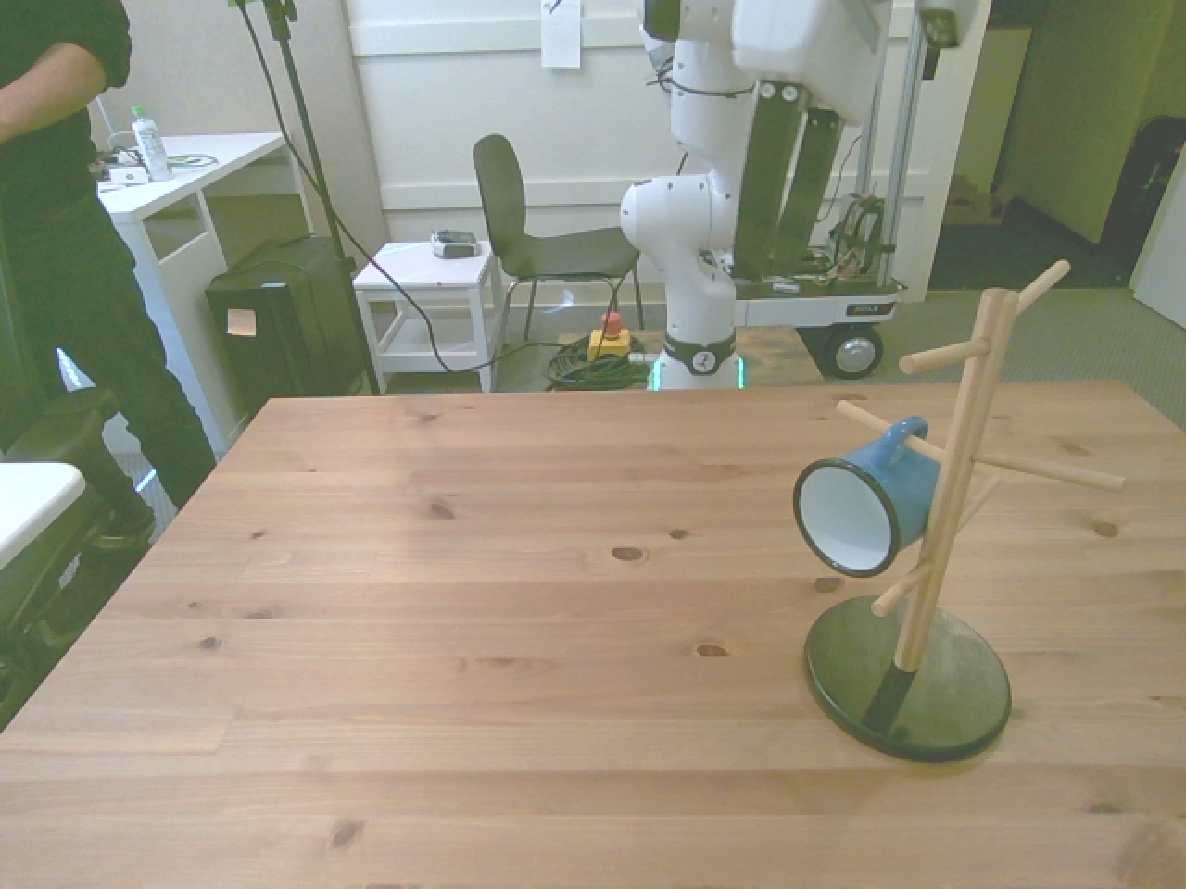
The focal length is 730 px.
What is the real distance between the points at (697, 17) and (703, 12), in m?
0.008
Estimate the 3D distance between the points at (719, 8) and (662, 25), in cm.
6.3
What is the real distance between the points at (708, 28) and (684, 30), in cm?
2.6
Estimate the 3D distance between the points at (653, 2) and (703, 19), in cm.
5.7
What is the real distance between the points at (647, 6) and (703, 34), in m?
0.07
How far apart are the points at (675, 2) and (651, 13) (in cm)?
3.0
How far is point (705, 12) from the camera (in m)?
0.78
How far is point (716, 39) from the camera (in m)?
0.82
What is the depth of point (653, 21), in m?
0.80
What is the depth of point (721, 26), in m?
0.80
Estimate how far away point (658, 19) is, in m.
0.79
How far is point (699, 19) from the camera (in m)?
0.79
